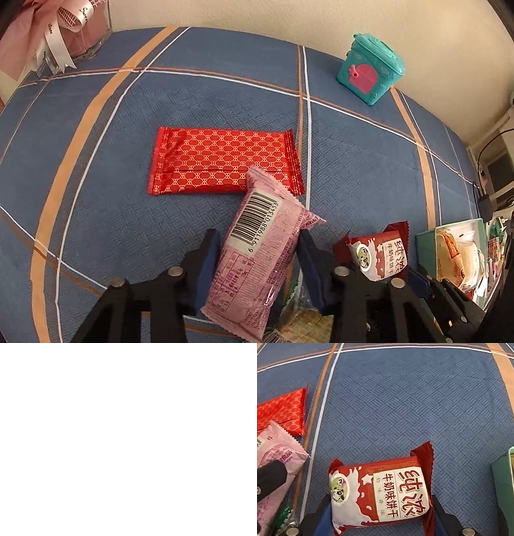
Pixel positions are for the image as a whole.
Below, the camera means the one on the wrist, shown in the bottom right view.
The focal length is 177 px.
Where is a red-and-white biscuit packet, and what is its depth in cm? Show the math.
Position in the image: (381, 495)
Endpoints: (329, 491), (430, 490)
Size in pixels = sqrt((430 - 329)^2 + (491 - 490)^2) = 101 px
Actual size: about 6.2 cm
Distance = focal length * actual size / size in pixels = 177 * 6.2 / 101 = 10.9 cm
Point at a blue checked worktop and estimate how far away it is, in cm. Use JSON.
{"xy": [404, 391], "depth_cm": 15.6}
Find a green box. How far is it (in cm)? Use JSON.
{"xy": [501, 466], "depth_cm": 10.2}
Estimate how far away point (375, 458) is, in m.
0.137
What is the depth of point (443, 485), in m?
0.122
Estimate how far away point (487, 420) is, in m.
0.135
